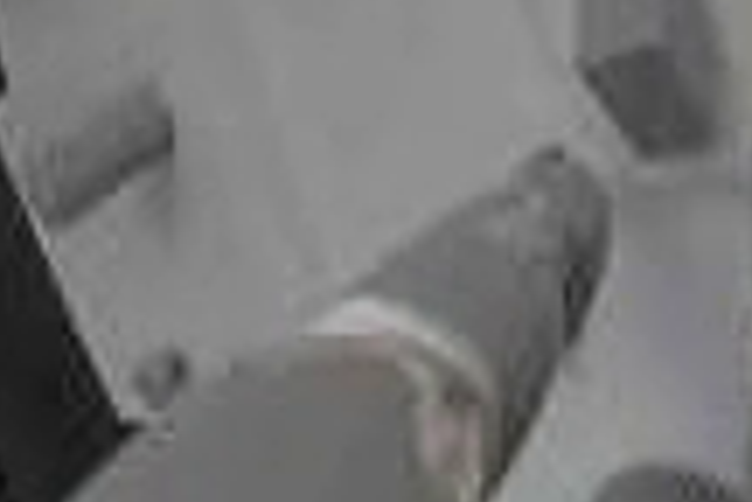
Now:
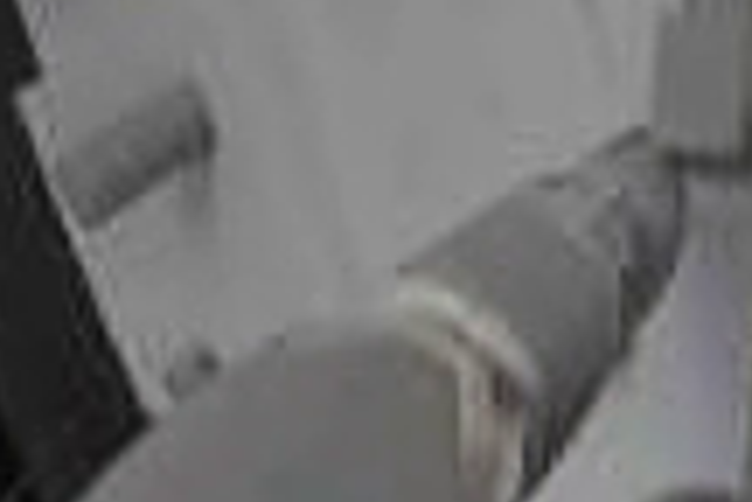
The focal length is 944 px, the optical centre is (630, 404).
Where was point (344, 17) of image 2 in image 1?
[296, 16]
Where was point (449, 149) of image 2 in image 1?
[399, 142]
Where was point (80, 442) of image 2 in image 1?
[56, 453]
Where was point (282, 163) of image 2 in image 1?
[240, 163]
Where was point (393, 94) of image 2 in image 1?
[345, 89]
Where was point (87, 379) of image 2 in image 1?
[60, 388]
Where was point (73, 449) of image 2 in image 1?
[50, 461]
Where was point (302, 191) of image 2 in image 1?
[260, 189]
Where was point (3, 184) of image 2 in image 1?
out of view
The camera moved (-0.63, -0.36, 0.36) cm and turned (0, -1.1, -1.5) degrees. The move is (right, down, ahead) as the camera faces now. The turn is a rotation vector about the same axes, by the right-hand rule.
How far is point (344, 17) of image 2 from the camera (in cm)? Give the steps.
Match in image 1: (296, 16)
Lens distortion: too large to triangulate
Estimated depth ~ 19.0 cm
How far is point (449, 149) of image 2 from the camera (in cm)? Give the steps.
Match in image 1: (399, 142)
Lens distortion: too large to triangulate
Estimated depth ~ 19.1 cm
